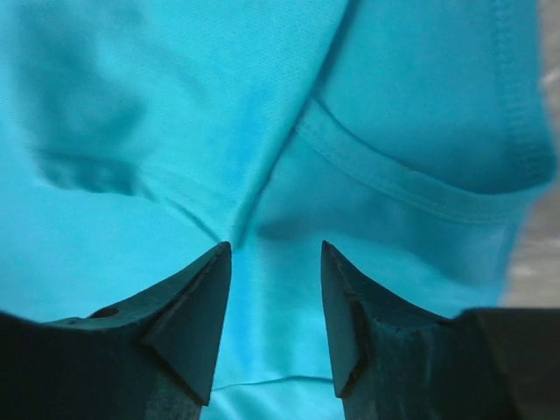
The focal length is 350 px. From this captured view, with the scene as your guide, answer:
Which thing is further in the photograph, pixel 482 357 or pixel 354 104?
pixel 354 104

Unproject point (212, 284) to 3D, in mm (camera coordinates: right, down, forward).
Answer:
(-24, 25, 112)

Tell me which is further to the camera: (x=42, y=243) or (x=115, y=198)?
(x=42, y=243)

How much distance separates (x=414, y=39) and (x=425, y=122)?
0.098 ft

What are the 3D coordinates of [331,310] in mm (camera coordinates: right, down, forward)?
(14, 33, 111)

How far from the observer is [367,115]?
0.14 meters

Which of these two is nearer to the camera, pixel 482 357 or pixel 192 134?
pixel 482 357

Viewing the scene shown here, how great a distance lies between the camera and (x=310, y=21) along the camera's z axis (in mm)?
123

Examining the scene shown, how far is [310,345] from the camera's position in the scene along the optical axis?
19.5cm

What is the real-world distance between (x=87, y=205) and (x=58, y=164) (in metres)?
0.05

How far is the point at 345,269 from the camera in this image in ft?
0.36

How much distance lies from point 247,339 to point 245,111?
0.13 metres

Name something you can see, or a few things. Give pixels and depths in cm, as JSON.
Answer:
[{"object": "stitched hem", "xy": [411, 185], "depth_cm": 14.0}]

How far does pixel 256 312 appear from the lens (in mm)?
193

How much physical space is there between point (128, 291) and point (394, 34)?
0.20m

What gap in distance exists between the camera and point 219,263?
123mm

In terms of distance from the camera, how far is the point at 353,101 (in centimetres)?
13.7

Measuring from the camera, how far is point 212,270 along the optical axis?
0.11 metres
